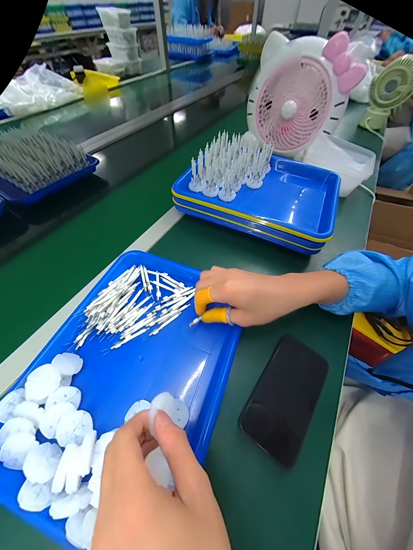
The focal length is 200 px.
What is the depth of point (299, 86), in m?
0.449
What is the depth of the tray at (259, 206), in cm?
44.0
